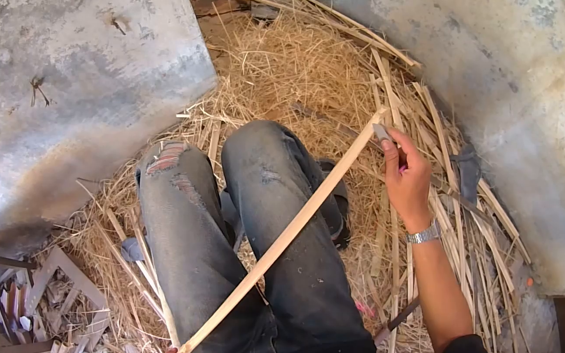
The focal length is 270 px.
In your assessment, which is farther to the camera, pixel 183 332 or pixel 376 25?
pixel 376 25

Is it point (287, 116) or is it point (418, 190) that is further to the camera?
point (287, 116)

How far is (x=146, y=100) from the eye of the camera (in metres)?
0.731

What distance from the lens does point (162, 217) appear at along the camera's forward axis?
32.7 centimetres

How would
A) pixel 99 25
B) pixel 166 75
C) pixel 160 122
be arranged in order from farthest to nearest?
1. pixel 160 122
2. pixel 166 75
3. pixel 99 25

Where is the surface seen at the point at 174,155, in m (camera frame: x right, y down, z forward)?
(-0.143, -0.029, 0.337)

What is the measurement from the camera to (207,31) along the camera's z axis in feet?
3.587

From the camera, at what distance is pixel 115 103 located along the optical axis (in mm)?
650

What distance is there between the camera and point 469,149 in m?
0.823

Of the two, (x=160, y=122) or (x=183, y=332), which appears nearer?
(x=183, y=332)

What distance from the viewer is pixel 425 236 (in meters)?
0.370

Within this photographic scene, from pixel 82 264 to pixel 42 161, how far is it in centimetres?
47.0

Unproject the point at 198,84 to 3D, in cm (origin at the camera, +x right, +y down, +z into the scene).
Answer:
(-27.3, -30.6, 82.2)

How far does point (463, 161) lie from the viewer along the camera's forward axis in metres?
0.827

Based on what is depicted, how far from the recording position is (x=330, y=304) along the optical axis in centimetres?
37.6

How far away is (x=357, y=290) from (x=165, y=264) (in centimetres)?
63.1

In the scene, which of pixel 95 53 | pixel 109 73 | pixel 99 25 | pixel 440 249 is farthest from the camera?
pixel 109 73

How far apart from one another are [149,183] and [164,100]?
559 mm

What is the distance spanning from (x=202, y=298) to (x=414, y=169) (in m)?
0.363

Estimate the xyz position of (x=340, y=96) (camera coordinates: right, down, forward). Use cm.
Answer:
(20.2, -27.6, 89.2)

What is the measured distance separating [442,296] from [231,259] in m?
0.346

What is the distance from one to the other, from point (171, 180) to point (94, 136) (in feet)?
1.902

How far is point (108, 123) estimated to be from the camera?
687mm
